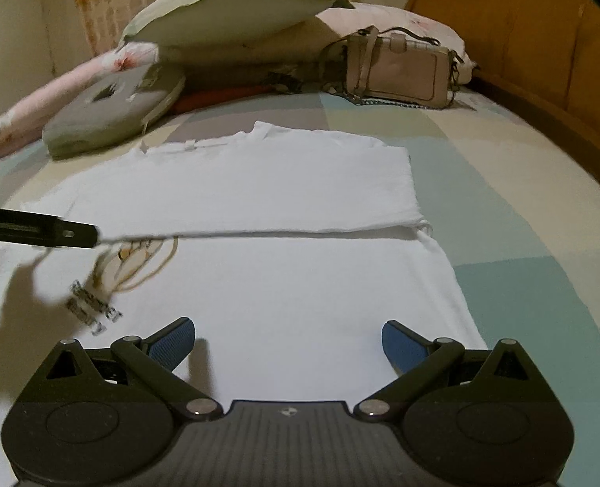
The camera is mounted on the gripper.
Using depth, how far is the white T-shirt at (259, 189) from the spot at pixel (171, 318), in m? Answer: 0.140 m
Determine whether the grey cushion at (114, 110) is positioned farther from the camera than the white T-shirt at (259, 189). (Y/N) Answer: Y
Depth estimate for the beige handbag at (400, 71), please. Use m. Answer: 0.460 m
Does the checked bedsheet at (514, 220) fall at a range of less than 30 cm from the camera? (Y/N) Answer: Y
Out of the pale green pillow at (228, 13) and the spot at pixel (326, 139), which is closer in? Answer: the spot at pixel (326, 139)
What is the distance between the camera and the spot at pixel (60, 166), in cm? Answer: 40.7 cm
